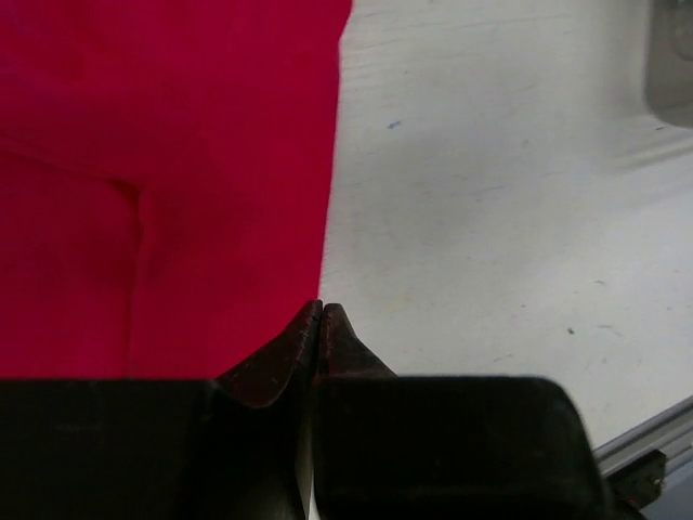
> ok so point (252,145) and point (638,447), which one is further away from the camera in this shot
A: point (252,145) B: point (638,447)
B: point (638,447)
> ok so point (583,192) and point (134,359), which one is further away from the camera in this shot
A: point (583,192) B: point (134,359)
A: point (583,192)
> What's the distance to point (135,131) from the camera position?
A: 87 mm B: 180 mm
B: 180 mm
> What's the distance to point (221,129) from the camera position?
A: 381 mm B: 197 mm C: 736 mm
B: 197 mm
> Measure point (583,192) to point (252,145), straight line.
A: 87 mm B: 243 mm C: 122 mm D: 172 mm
B: 243 mm
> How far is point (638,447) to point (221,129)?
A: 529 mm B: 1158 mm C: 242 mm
A: 529 mm
